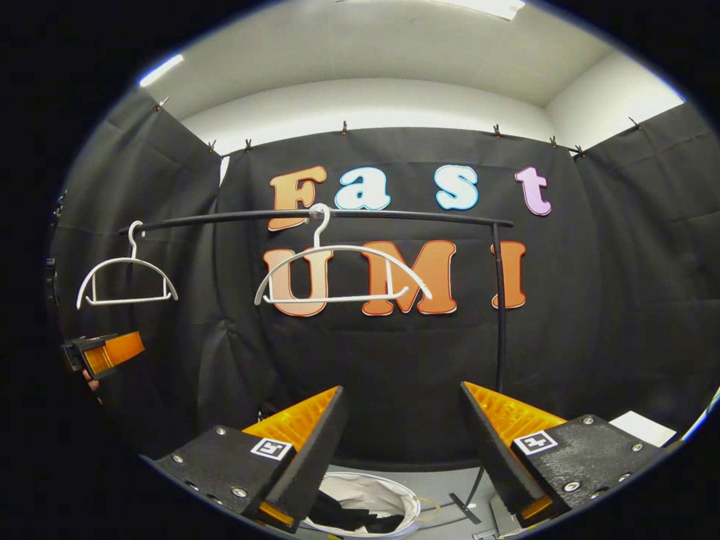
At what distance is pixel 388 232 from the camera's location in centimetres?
94.5

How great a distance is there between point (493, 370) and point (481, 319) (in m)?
0.275

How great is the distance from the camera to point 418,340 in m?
0.880

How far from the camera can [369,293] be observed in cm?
93.8

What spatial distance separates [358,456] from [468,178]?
1.650 metres

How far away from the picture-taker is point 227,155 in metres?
1.086

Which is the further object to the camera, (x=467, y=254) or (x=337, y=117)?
(x=337, y=117)

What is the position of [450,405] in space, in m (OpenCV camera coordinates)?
(0.370, 0.673, 0.836)

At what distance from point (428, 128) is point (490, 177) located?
0.420 meters

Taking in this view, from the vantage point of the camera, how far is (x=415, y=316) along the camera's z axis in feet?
2.921

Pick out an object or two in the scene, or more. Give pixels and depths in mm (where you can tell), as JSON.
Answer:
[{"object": "white laundry hamper", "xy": [394, 496]}, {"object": "clothes", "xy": [346, 517]}, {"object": "black rail", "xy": [364, 213], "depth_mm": 462}]

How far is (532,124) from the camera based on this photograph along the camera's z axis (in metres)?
1.244

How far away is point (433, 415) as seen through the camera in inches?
33.32

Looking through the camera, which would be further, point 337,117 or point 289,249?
point 337,117

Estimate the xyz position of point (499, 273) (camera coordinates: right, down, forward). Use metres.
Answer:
(0.327, 0.008, 0.495)

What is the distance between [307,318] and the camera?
0.963 m

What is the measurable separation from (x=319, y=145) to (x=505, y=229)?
3.226 feet
